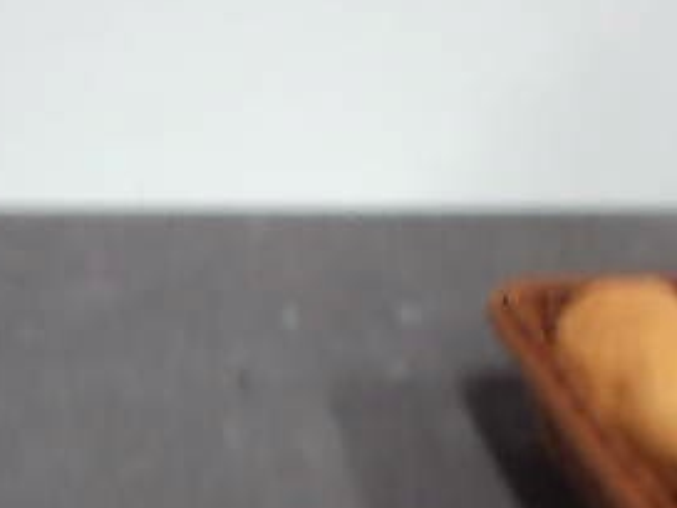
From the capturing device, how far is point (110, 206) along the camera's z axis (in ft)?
2.459

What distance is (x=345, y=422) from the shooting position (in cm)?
48.5

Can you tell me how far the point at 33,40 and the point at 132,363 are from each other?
27.3 cm

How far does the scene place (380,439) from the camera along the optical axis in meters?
0.470

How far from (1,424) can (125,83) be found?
316mm

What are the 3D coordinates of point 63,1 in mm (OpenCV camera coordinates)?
(-169, -155, 703)

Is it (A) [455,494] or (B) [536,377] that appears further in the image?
(A) [455,494]

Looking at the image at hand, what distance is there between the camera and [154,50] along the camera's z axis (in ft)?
2.361

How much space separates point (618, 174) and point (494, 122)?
9.7 centimetres

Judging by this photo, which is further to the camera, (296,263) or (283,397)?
(296,263)

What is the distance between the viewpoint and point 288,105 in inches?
29.20

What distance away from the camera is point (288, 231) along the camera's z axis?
2.391 ft

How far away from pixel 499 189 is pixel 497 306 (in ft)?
1.073

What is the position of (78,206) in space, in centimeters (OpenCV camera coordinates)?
(-17.3, -3.2, 74.7)

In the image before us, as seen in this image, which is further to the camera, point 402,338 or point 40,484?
point 402,338

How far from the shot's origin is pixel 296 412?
49.0cm

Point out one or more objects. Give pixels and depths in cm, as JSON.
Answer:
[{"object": "potato", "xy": [658, 380], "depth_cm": 39.4}]

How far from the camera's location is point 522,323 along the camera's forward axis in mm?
443
